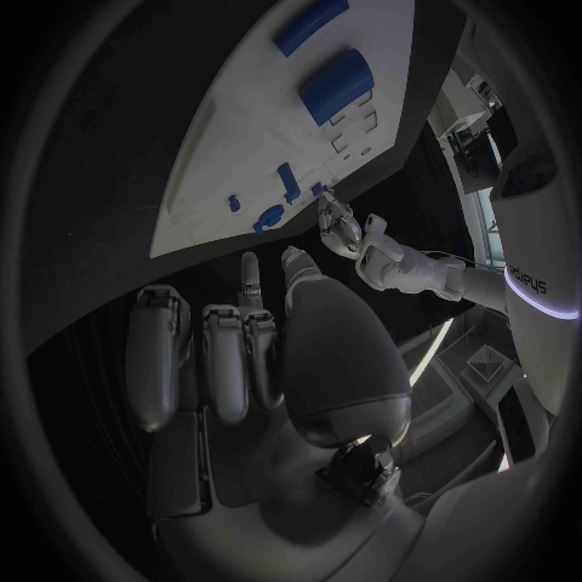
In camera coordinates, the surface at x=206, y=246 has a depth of 32.4 cm.
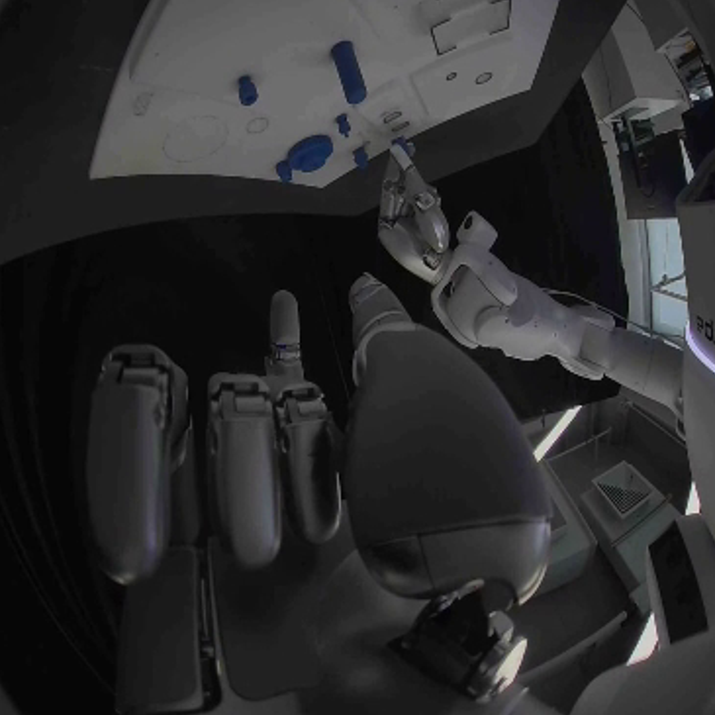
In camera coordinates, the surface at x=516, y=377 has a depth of 119.2 cm.
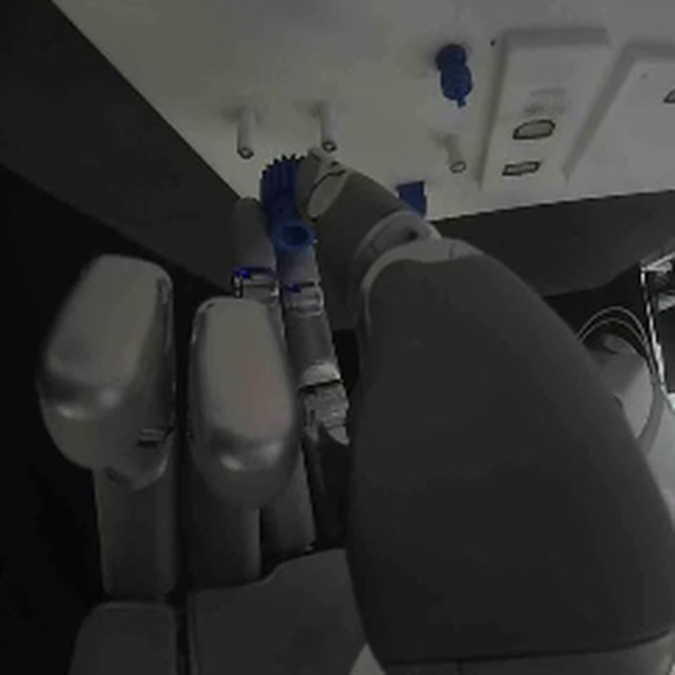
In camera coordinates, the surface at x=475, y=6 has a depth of 11.7 cm.
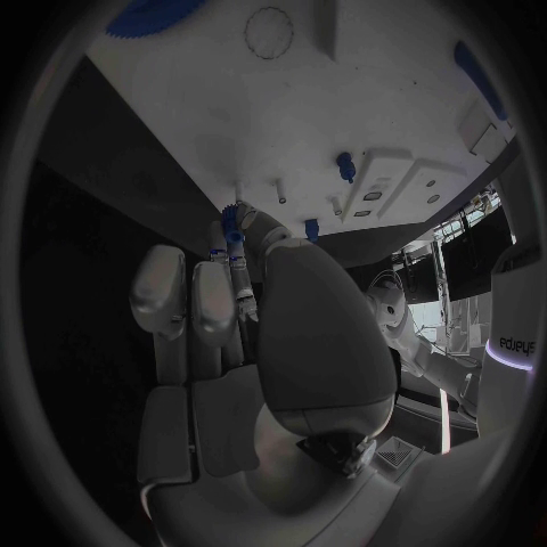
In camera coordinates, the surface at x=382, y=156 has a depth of 10.0 cm.
